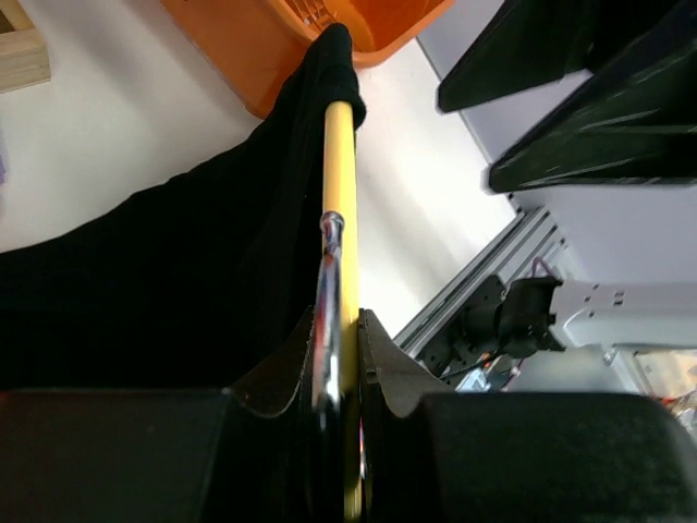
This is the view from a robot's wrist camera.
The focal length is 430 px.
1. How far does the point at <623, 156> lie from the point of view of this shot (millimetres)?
Somewhere near 161 millimetres.
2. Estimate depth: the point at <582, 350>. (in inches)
29.5 inches, roughly.
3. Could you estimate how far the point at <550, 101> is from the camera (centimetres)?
63.9 centimetres.
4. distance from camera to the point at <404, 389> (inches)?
It's roughly 3.1 inches from the lens.
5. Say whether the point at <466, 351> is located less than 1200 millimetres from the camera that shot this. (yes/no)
yes
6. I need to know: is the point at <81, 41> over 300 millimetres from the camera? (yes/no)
yes
